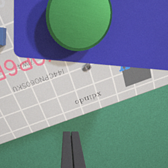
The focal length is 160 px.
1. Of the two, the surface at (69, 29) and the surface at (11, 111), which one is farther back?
surface at (11, 111)
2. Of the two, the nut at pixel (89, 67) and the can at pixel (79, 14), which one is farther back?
nut
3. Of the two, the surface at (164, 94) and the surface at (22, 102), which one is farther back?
surface at (164, 94)
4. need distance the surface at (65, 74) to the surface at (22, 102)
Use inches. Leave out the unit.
3.4
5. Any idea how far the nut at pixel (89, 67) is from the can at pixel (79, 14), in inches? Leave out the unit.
3.3
